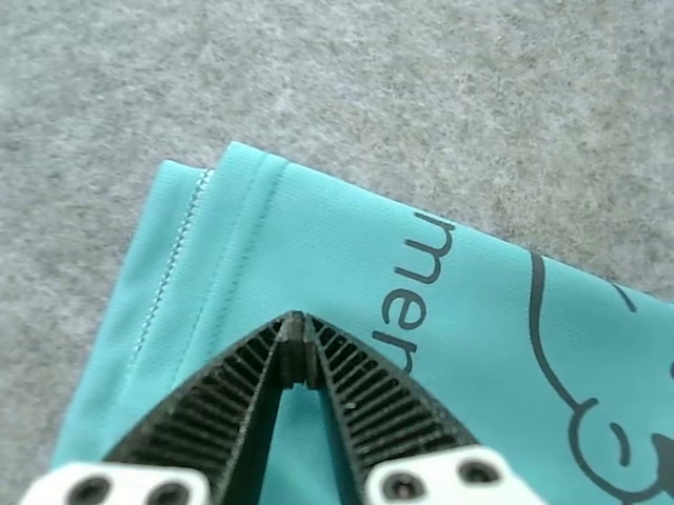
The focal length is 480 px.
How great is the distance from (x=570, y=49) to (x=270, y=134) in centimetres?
10.7

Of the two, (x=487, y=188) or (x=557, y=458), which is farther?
(x=487, y=188)

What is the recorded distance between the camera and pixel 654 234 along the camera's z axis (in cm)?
15.2

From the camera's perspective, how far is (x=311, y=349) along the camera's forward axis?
0.113 metres

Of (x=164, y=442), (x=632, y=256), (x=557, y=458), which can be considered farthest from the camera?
(x=632, y=256)

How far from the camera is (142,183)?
147mm

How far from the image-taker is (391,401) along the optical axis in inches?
3.66

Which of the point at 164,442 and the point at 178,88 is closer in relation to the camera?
the point at 164,442

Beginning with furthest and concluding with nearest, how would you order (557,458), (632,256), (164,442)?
1. (632,256)
2. (557,458)
3. (164,442)

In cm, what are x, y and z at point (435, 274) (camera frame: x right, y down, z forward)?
(3.1, 0.7, 13.7)

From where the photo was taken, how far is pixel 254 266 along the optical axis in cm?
13.6

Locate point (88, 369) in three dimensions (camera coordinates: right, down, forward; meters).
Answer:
(-0.065, 0.033, 0.131)

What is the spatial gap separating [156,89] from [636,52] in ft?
0.537

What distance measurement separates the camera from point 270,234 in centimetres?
13.8

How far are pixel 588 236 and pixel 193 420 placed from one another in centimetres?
12.8

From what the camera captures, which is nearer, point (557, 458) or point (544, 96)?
point (557, 458)

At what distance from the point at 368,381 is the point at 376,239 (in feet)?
0.166

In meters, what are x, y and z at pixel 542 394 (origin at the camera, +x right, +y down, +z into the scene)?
(0.059, 0.040, 0.132)

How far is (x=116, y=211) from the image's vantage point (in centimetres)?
14.5

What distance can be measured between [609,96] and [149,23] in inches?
6.14

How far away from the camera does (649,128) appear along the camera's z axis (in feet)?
0.525

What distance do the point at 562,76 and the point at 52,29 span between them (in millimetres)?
170

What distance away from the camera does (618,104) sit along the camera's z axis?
161 millimetres
